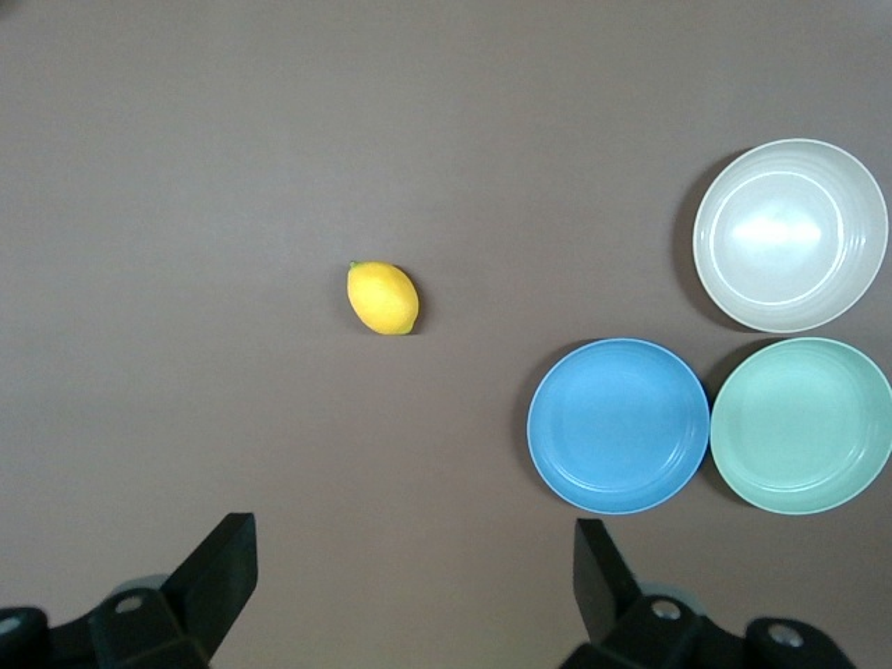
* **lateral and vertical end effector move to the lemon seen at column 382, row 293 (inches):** left: 2.2, then up: 3.0
